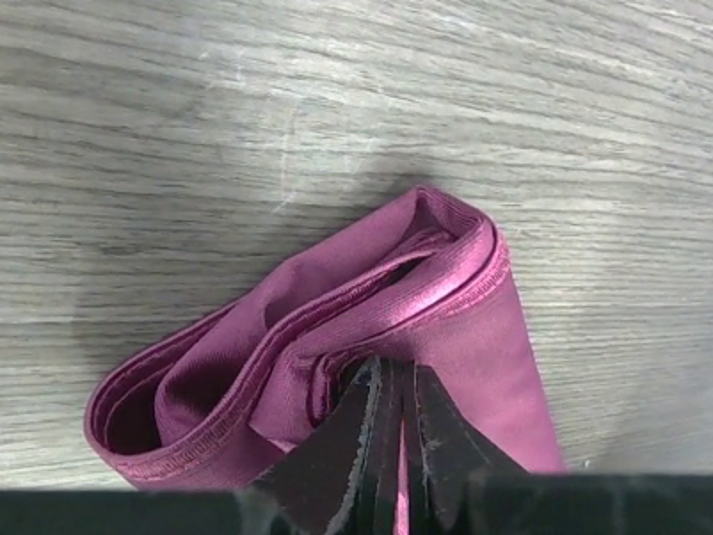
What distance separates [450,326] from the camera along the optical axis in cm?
14.8

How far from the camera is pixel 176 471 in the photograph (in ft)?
0.45

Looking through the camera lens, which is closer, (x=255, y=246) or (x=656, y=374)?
(x=255, y=246)

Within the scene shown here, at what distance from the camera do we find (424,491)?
0.08m

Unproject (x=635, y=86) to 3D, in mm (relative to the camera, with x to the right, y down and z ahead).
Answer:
(66, -43, 162)

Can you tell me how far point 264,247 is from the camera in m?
0.14

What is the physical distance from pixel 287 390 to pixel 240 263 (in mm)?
27

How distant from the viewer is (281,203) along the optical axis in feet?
0.44

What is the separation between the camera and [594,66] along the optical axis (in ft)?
0.51

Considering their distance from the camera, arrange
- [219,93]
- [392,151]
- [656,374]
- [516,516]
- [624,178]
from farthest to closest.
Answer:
[656,374] > [624,178] > [392,151] > [219,93] > [516,516]

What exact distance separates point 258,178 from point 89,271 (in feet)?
0.11

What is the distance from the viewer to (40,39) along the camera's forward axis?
10.5 cm

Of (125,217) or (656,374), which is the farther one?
(656,374)

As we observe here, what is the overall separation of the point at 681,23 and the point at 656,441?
0.517ft

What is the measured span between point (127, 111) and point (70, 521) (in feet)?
0.30

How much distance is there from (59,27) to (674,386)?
0.718 ft

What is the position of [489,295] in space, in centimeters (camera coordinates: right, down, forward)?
(2.9, 0.6, 14.9)

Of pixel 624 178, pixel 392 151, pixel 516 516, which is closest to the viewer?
pixel 516 516

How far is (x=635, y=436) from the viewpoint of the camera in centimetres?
24.2

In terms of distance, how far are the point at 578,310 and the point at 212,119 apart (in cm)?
11.8

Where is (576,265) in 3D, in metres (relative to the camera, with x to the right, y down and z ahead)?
(0.059, -0.001, 0.183)

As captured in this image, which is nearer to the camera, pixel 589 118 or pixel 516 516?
pixel 516 516

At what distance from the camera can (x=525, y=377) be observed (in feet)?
0.57
